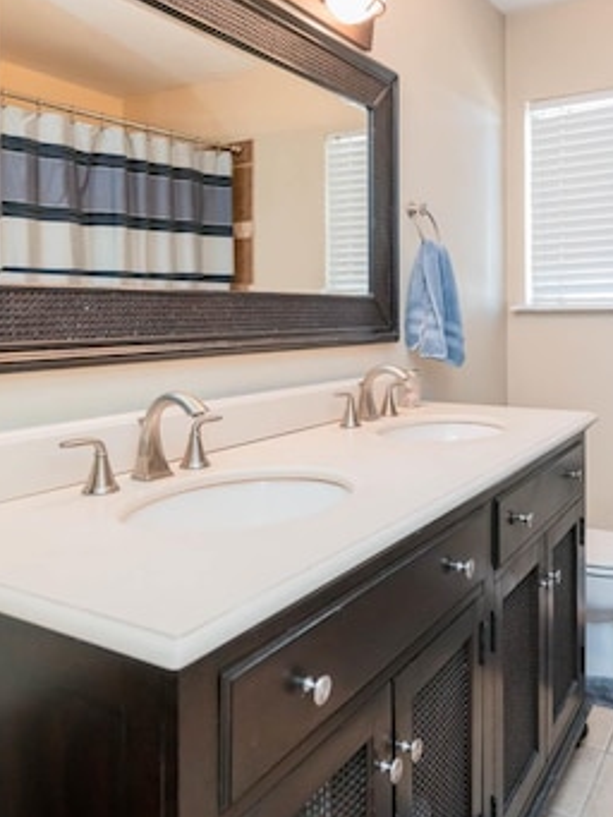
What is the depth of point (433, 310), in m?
2.026
